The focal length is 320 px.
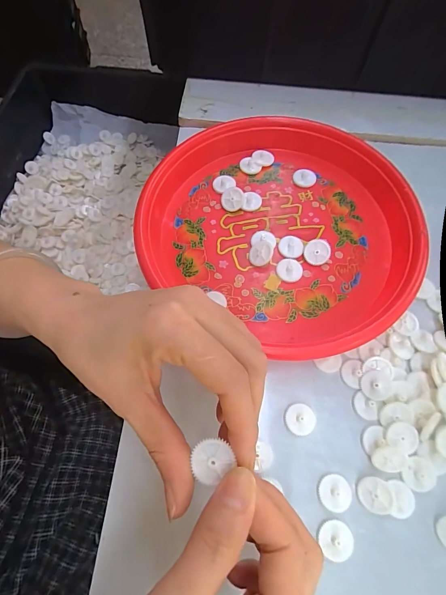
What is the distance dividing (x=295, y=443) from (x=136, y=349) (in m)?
0.144

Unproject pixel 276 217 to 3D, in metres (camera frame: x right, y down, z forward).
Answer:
(0.050, -0.074, 0.296)

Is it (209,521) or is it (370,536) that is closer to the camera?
(209,521)

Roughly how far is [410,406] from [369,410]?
27mm

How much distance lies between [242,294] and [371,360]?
0.112 meters

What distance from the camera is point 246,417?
145mm

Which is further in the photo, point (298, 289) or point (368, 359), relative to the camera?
point (298, 289)

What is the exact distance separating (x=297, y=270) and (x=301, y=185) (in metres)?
0.096

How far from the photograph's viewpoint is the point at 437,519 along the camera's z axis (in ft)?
0.670

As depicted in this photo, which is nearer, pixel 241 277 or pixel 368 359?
pixel 368 359

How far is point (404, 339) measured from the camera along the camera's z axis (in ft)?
0.810

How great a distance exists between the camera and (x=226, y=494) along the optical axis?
0.137m

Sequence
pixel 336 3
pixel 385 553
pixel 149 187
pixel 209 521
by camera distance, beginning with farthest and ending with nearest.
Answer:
pixel 336 3
pixel 149 187
pixel 385 553
pixel 209 521

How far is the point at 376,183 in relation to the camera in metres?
0.296

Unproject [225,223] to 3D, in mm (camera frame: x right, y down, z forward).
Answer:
(2, -68, 293)

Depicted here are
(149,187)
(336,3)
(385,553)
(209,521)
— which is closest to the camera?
(209,521)

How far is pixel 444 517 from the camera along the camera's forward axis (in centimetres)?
20.3

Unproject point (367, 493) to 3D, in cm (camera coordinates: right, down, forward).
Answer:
(9.4, 12.8, 20.7)

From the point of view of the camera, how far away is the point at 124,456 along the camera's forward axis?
0.220 meters

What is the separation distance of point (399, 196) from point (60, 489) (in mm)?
407

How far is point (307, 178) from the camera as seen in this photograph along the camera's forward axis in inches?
12.21

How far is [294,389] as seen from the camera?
237 mm

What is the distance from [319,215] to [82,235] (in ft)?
1.203
